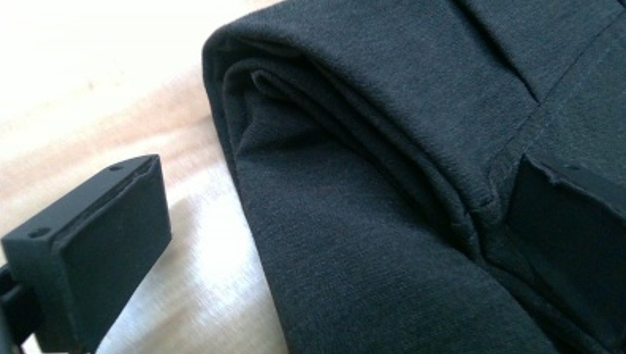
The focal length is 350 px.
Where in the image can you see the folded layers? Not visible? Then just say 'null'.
(360, 164)
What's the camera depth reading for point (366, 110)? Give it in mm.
89
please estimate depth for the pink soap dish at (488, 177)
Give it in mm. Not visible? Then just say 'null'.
null
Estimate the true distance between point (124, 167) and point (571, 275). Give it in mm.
97
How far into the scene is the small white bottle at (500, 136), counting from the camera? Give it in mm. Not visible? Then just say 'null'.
null
